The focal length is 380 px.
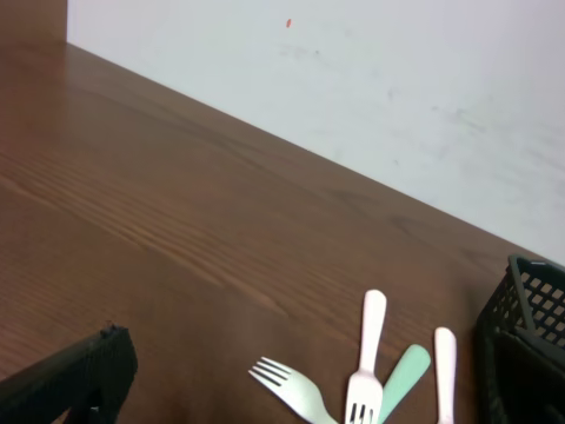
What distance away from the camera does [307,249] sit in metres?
0.419

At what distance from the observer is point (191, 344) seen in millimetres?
283

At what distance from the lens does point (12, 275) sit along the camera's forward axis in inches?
11.17

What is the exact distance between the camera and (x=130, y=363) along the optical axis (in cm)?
9.9

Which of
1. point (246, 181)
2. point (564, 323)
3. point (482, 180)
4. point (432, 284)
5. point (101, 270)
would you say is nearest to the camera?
point (101, 270)

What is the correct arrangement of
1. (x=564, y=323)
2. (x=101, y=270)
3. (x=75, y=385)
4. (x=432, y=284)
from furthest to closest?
(x=432, y=284) → (x=564, y=323) → (x=101, y=270) → (x=75, y=385)

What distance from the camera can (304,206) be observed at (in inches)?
19.22

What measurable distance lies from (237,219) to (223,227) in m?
0.024

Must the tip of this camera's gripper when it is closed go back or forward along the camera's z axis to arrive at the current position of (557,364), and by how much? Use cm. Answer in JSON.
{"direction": "back", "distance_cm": 2.5}

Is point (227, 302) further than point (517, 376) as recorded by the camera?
Yes

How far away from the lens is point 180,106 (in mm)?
609

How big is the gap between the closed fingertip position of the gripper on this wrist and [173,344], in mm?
211

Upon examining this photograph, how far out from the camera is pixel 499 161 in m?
0.530

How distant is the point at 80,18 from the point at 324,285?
596 millimetres

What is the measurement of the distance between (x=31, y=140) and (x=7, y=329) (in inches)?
9.51

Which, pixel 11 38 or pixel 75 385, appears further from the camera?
pixel 11 38

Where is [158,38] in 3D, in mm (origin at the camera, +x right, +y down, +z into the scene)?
(-194, -273, 614)

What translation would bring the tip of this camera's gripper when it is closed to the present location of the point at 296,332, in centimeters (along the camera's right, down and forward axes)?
(0.6, 6.8, 22.7)

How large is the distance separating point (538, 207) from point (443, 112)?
208mm

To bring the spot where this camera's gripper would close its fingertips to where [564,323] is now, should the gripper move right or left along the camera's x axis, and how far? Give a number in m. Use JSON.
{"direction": "right", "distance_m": 0.273}

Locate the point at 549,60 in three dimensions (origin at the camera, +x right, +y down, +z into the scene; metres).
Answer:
(0.334, -0.190, 0.451)

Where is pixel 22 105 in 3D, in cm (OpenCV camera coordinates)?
(-30.4, -12.5, 46.9)

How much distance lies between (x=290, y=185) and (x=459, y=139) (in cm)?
25.5

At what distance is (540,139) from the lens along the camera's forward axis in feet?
1.634

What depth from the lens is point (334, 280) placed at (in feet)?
1.285

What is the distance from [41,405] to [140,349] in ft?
0.702

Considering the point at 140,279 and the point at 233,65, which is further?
the point at 233,65
